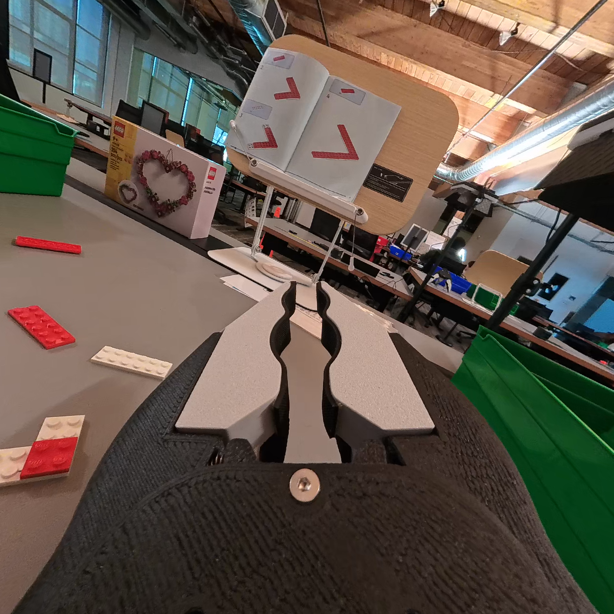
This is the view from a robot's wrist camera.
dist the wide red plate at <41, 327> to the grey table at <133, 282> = 4.3 in
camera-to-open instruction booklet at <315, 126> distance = 16.4 in
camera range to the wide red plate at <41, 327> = 7.1 in
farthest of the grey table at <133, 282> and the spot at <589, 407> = the spot at <589, 407>
